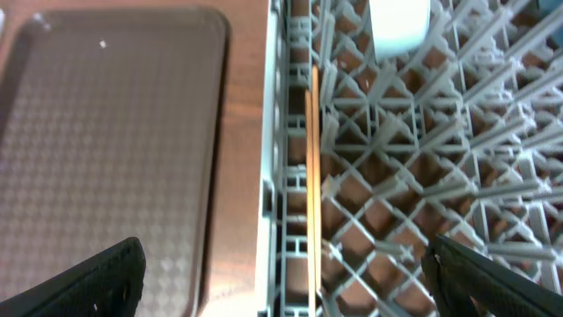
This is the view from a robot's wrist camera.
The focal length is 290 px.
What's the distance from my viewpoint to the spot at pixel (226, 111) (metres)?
0.357 metres, roughly.
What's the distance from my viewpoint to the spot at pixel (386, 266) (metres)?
0.293 metres, roughly.
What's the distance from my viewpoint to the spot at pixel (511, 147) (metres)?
0.301 metres, roughly.
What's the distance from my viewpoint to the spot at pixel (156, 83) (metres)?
0.372 metres, roughly.
